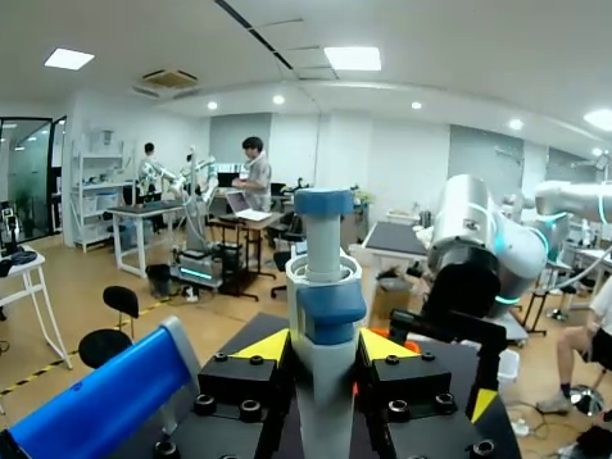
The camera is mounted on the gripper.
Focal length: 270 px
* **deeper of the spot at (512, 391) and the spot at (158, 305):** the spot at (158, 305)
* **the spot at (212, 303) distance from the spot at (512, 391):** 2.57 m
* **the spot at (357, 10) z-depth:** 1.69 m
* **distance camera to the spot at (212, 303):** 2.38 m
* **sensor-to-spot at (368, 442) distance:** 0.36 m
